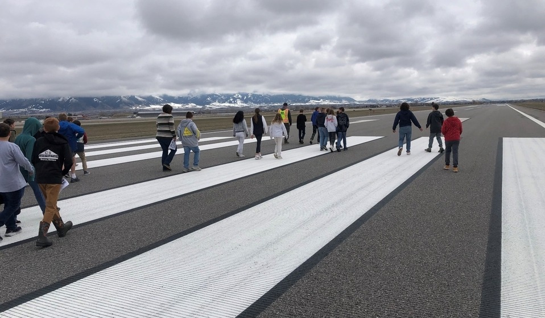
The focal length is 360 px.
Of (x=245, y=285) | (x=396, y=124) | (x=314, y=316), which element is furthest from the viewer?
(x=396, y=124)

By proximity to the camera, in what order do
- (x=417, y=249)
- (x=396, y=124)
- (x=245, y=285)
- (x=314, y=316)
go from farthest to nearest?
(x=396, y=124), (x=417, y=249), (x=245, y=285), (x=314, y=316)

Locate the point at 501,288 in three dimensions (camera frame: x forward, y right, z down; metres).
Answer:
(3.39, 2.14, 1.22)

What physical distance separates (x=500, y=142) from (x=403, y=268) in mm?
13448

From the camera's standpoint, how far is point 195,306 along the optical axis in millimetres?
3170

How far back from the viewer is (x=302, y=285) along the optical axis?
11.4 ft

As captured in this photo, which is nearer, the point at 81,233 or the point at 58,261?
the point at 58,261

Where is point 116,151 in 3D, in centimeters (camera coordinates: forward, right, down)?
(1438, -618, -28)

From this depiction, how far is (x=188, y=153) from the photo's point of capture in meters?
9.80

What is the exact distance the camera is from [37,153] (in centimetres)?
461

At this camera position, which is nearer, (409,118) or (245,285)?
(245,285)

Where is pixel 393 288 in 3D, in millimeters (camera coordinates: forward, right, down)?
(3396, 1139, 1214)

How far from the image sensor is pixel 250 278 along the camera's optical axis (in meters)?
3.67

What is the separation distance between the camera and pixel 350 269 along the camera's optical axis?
3.78m

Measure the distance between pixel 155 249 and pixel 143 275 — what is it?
697 millimetres

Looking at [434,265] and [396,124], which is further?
[396,124]

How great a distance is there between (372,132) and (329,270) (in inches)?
754

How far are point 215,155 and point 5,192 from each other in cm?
835

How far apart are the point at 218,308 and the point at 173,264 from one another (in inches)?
42.2

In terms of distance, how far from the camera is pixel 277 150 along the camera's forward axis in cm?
1173

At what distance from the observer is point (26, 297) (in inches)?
132

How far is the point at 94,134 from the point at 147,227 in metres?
25.8

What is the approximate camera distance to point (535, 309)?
3.07 m
